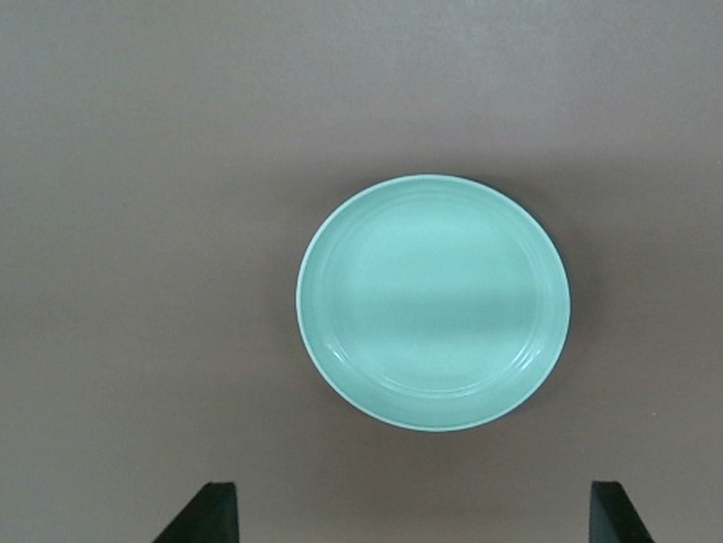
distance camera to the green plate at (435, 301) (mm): 452
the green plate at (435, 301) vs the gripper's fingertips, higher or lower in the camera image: higher
